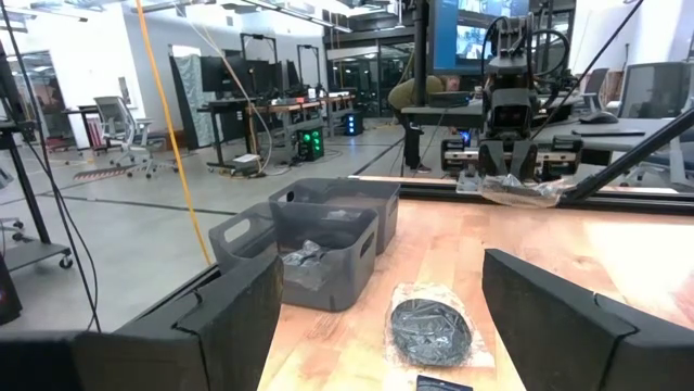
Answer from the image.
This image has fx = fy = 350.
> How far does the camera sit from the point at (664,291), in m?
About 0.41 meters.
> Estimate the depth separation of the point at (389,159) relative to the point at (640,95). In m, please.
About 1.34 meters.
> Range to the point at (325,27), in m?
About 5.25 meters.
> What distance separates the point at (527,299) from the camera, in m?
About 0.08 meters.
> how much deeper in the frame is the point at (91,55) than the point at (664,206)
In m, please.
About 3.96 meters.
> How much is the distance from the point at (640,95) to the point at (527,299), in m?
About 3.67 meters.
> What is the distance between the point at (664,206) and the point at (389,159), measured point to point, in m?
About 3.54 meters.
